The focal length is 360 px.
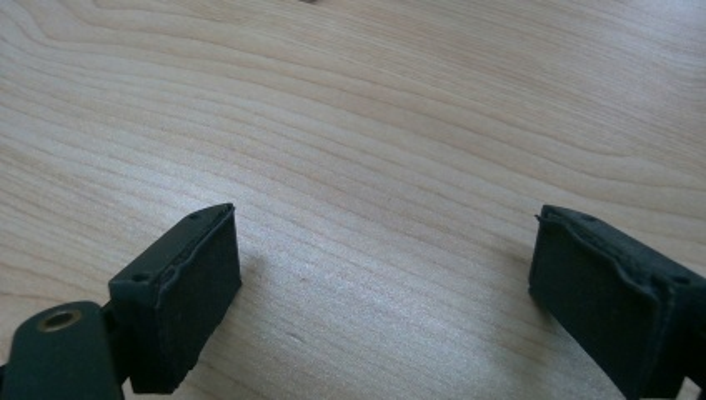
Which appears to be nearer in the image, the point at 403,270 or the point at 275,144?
the point at 403,270

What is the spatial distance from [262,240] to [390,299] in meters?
0.041

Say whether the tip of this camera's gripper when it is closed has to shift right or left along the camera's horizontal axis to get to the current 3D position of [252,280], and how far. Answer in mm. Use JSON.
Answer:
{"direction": "left", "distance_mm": 37}

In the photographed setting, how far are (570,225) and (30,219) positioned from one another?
150 millimetres

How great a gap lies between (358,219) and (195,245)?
5.3 cm

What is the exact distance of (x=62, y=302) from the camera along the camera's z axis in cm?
10.1

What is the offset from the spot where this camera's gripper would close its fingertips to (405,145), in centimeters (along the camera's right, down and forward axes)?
(0.9, -2.5, 1.1)

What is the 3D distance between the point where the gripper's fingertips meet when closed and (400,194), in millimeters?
11

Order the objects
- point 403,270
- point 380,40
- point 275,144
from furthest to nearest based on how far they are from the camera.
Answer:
point 380,40 > point 275,144 > point 403,270

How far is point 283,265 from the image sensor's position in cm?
10.5

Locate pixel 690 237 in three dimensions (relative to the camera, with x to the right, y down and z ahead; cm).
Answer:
(10.1, 1.1, 10.8)

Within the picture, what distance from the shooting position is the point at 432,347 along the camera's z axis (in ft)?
0.310

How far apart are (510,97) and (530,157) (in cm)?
2.6

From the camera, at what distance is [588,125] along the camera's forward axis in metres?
0.127

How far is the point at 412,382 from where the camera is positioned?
0.299 ft

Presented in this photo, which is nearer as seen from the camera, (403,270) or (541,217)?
(541,217)

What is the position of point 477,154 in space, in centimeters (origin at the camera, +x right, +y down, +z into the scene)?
(4.2, -1.5, 12.2)

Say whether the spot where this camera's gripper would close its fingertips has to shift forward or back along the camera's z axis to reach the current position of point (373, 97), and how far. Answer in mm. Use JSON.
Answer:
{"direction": "forward", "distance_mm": 21}

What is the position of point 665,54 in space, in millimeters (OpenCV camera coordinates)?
(123, -57, 142)

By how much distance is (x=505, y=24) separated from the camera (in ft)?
0.495

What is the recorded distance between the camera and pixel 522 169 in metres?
0.119

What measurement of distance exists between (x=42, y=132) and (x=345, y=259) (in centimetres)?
11.8

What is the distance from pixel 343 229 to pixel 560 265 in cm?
5.8

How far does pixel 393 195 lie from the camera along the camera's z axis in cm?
11.5

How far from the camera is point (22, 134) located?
0.128 metres

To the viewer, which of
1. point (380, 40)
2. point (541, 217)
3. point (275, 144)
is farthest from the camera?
point (380, 40)

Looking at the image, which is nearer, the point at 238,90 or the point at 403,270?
the point at 403,270
